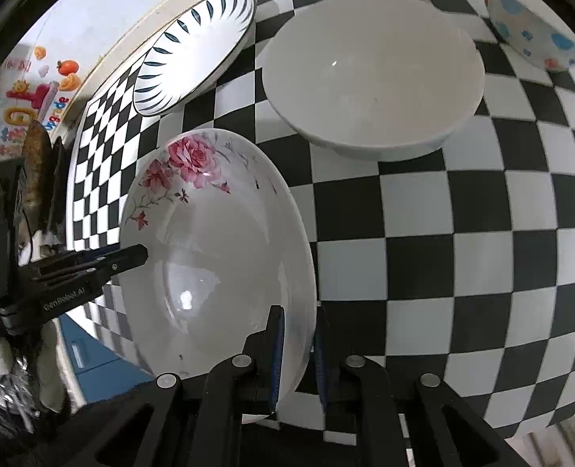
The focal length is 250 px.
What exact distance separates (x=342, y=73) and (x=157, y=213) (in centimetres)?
17.9

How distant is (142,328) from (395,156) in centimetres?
23.2

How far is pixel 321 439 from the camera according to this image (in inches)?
5.86

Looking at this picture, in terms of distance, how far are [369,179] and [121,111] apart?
37.8cm

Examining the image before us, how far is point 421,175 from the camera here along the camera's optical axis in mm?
128

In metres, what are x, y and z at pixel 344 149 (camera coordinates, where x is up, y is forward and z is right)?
(0.036, 0.098, 0.024)

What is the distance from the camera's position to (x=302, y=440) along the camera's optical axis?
0.157 m

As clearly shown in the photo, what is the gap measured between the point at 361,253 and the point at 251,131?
122 mm

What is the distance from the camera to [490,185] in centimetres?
10.9

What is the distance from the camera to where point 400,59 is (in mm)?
128

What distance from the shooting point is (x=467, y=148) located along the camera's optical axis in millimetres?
114

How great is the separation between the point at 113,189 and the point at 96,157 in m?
0.123

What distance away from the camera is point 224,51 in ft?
0.644

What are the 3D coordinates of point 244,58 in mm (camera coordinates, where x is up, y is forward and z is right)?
(165, 185, -41)

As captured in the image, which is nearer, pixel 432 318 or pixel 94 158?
pixel 432 318

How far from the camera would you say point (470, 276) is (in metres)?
0.114

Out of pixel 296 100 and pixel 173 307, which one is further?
pixel 173 307

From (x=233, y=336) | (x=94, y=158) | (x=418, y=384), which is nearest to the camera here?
(x=418, y=384)

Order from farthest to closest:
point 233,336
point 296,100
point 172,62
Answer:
point 172,62
point 233,336
point 296,100

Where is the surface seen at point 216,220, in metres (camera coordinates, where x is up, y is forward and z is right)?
(0.009, 0.168, -0.050)

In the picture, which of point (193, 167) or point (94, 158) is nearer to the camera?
point (193, 167)

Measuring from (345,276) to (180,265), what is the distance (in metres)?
0.130

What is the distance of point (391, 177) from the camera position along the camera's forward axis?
136mm
